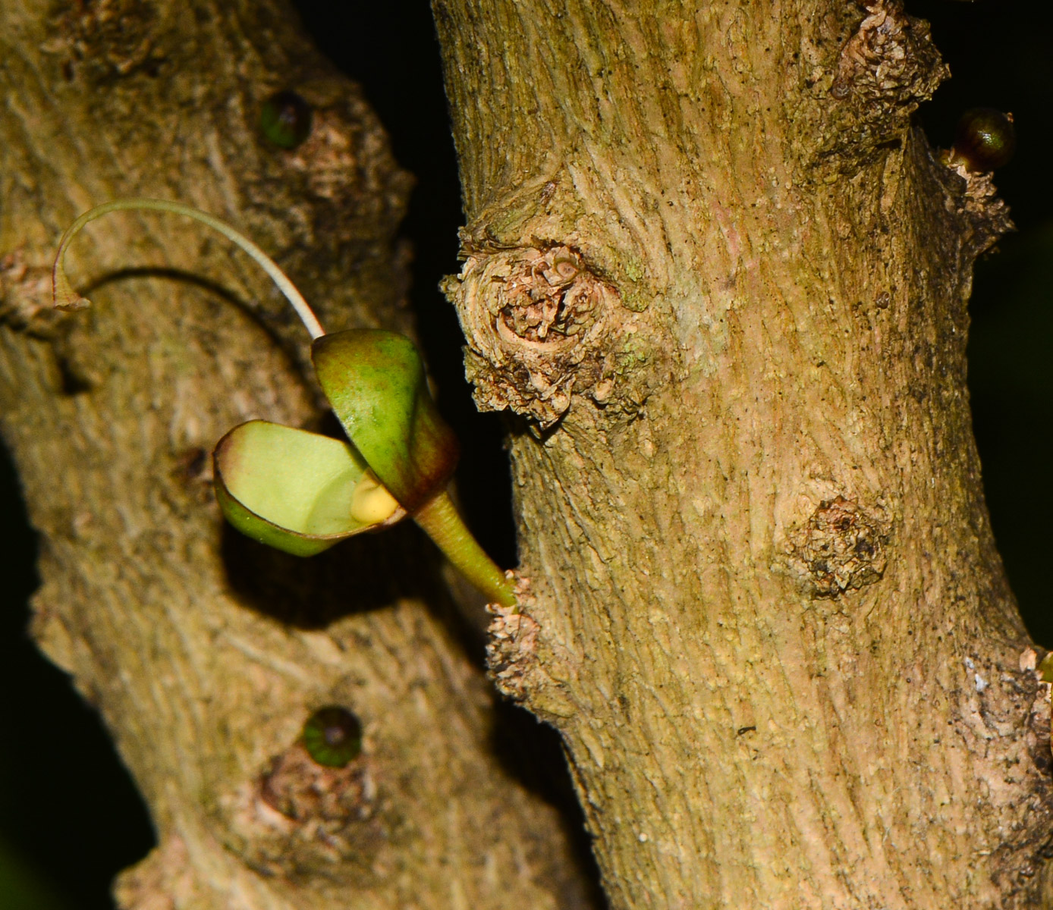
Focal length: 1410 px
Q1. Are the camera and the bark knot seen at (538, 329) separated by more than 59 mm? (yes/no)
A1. yes

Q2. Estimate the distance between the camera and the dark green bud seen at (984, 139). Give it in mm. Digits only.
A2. 164

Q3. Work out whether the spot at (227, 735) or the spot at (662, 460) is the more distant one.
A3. spot at (227, 735)

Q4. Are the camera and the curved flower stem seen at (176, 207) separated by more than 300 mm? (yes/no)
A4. no

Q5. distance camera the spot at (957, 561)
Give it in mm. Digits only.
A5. 162

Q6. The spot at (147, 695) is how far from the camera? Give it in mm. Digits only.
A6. 207

